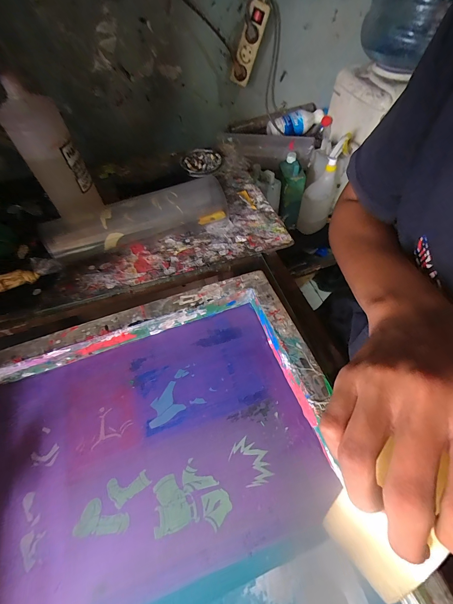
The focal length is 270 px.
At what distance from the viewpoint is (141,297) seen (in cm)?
46.5

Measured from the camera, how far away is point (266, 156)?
0.817 meters

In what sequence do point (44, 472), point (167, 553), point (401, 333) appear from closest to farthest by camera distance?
1. point (401, 333)
2. point (167, 553)
3. point (44, 472)

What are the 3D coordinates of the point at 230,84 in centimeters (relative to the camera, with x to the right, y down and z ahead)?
(1.4, -73.0, 89.3)

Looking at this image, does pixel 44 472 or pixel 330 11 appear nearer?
pixel 44 472

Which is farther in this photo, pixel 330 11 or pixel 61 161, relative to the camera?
pixel 330 11

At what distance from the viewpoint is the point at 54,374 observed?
0.367m

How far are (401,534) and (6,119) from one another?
56.1 centimetres

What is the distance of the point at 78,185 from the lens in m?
0.459

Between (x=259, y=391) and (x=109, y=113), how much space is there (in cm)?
92.3

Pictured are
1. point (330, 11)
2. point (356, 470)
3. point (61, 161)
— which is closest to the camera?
point (356, 470)

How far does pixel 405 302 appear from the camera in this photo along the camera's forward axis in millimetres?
195

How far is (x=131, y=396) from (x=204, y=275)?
0.232 m

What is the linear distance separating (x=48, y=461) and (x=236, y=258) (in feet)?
1.287

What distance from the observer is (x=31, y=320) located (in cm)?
42.7

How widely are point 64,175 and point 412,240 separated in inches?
19.90

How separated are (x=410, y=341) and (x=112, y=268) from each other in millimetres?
455

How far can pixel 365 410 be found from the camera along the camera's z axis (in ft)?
0.453

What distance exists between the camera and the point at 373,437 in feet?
0.423

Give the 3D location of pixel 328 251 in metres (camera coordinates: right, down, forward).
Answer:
(0.432, -0.212, 1.125)

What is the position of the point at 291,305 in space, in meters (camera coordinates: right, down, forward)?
(0.111, 0.006, 0.454)

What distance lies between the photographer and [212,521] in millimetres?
279

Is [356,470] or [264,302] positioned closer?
[356,470]
